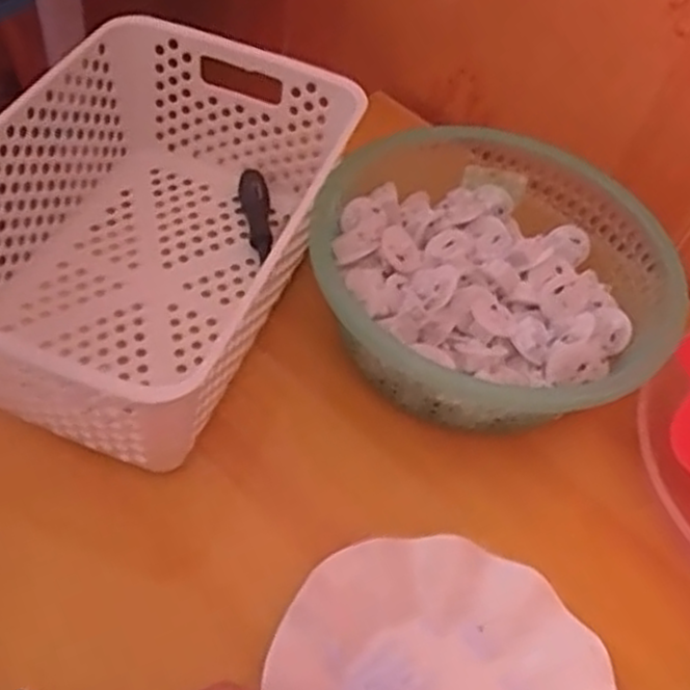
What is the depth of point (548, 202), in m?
0.520
